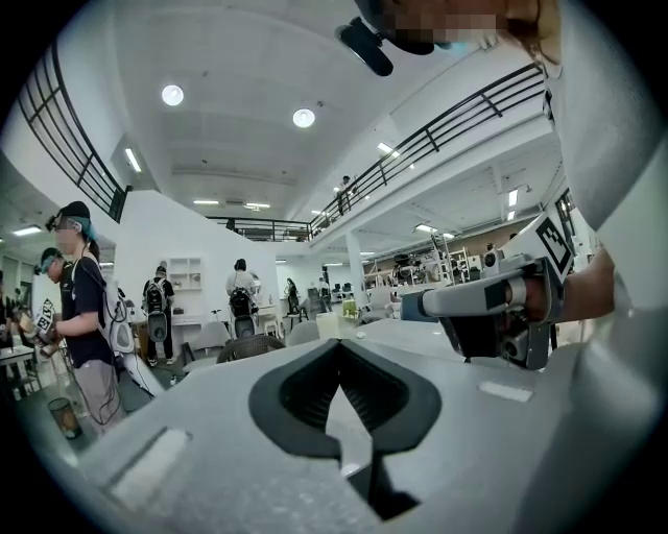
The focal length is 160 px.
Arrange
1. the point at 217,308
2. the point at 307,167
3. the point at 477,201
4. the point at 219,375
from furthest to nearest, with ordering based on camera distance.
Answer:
the point at 307,167 → the point at 477,201 → the point at 217,308 → the point at 219,375

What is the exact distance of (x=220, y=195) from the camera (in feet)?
20.11

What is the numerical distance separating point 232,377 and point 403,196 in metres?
3.34

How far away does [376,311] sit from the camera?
2.86 metres

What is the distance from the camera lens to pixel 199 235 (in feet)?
9.17

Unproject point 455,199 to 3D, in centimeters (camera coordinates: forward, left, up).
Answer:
(320.2, -293.2, 153.9)

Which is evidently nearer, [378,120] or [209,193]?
[378,120]

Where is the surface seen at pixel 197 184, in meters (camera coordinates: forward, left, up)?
(5.002, 5.905, 3.321)

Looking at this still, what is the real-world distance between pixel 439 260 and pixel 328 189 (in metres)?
6.37

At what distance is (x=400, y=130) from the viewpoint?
9.769ft

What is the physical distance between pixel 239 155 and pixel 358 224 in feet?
16.41

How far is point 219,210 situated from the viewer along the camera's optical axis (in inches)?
269.85

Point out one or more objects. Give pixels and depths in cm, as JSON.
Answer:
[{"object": "container", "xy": [328, 325], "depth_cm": 60.0}]

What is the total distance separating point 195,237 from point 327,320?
376.7 cm

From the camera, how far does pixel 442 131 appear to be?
213.9 cm

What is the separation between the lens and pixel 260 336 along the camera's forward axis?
122.1cm

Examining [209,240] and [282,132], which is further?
[282,132]

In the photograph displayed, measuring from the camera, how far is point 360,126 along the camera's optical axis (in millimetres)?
3993
